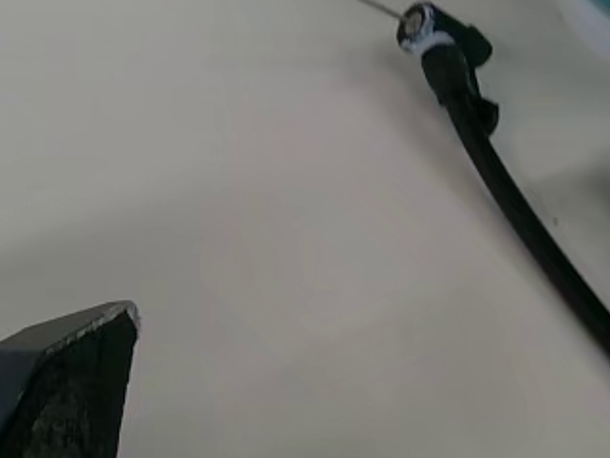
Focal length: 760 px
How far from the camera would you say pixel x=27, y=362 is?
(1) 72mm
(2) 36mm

(1) 72mm

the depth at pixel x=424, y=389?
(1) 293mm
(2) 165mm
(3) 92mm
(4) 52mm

(2) 165mm

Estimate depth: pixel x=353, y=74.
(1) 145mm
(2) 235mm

(2) 235mm

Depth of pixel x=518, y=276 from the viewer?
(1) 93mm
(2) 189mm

(2) 189mm

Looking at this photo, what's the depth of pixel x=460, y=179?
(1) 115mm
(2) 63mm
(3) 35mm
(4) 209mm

(4) 209mm

